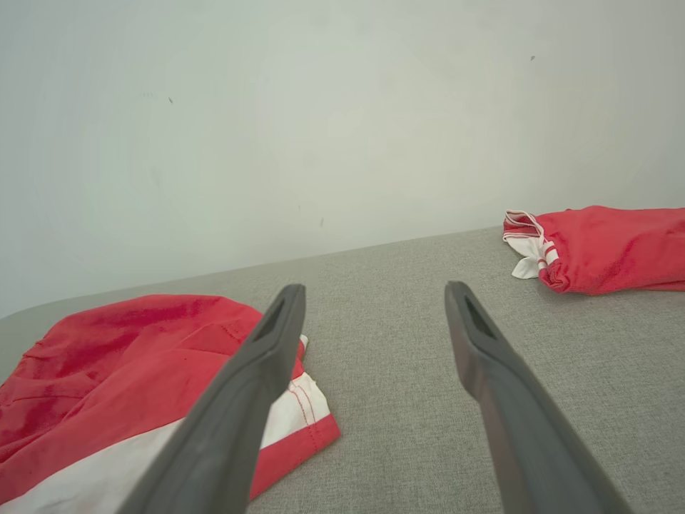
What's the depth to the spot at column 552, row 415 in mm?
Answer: About 59 mm.
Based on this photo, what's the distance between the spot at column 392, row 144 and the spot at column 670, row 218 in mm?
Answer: About 404 mm.
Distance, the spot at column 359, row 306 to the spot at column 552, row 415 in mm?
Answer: About 287 mm.
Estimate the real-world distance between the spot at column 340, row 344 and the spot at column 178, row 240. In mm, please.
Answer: About 528 mm.
